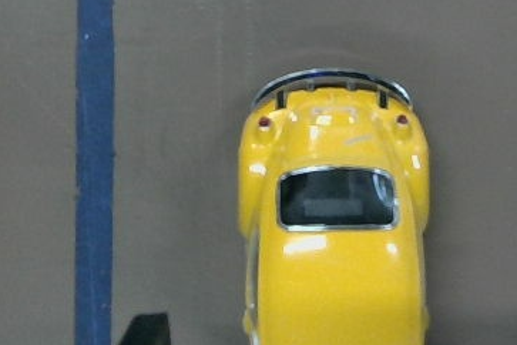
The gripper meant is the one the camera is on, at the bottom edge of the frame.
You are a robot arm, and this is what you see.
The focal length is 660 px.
- What's the sideways correction so the jaws line up with the yellow car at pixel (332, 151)?
- 0.009 m left.
- how far is the yellow car off the gripper line vertically in the hand cam
- 0.044 m up.
